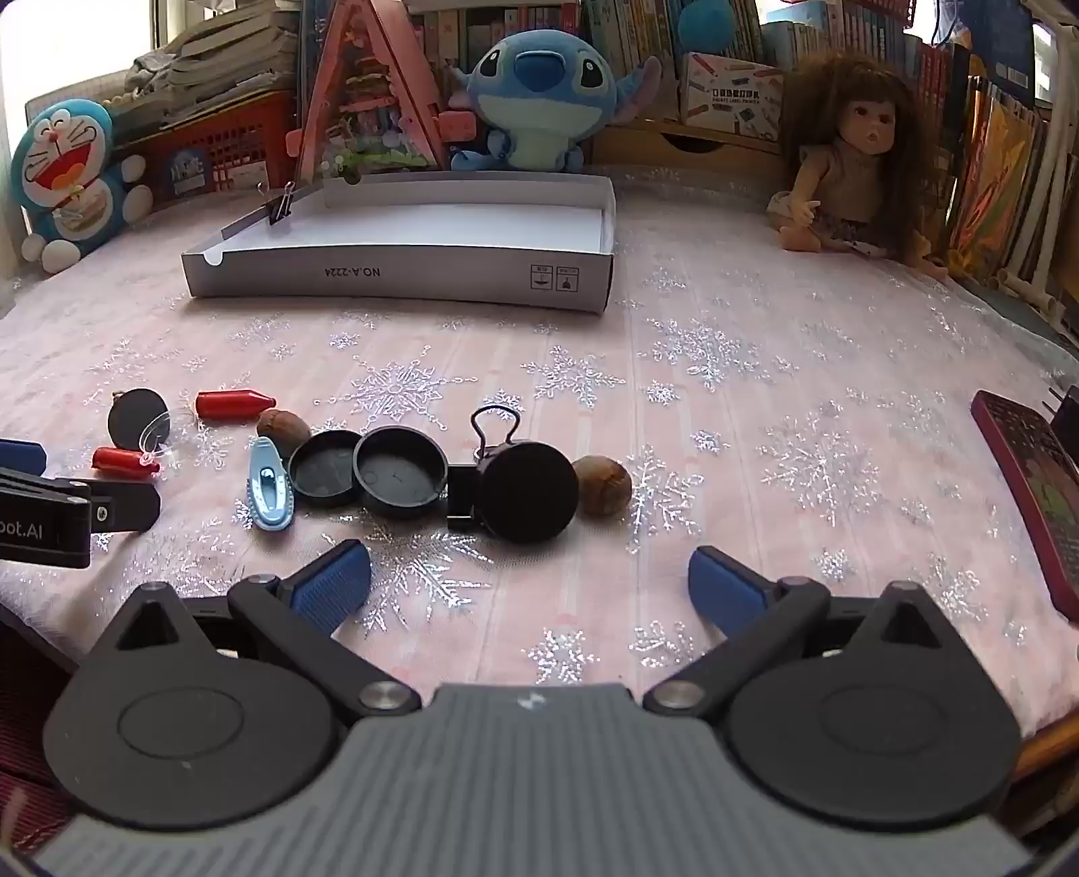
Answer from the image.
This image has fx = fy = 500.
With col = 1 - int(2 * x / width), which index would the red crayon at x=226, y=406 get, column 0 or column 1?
Column 1.
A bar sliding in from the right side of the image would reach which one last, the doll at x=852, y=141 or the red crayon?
The red crayon.
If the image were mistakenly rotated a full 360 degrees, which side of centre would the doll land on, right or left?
Right.
